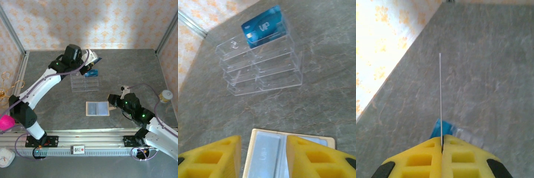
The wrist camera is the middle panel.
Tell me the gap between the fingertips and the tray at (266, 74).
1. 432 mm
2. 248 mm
2
